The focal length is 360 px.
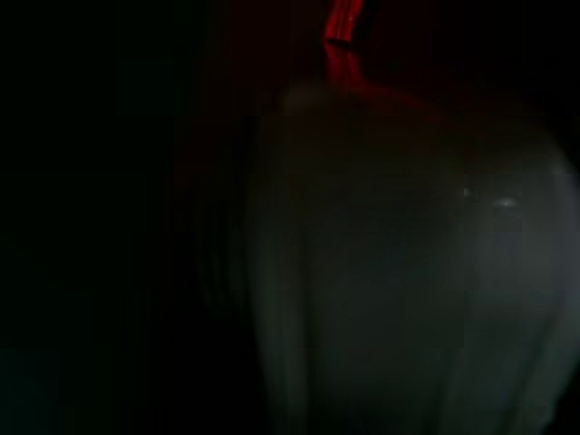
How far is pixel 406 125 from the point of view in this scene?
7.7 cm

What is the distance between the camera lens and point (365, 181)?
72 mm

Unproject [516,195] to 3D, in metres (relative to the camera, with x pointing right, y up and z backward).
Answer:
(0.047, 0.005, -0.074)

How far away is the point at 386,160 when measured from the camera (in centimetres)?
7.3

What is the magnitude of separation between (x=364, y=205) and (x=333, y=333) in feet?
0.088

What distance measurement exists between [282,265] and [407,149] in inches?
1.38

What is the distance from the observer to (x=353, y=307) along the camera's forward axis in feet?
0.233

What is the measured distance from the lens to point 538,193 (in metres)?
0.077

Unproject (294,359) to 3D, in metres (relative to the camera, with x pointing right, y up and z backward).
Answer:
(0.001, -0.029, -0.074)

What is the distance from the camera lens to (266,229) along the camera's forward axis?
0.071 metres

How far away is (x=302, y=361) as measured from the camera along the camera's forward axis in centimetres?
7.5

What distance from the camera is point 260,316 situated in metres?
0.074

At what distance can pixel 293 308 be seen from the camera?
0.073 metres

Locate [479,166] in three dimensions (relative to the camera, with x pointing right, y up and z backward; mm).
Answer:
(40, 11, -75)

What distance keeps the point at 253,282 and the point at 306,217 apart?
0.017 metres

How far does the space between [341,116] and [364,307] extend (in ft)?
0.135

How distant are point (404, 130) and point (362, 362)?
0.163 feet

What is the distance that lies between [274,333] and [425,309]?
0.031 meters
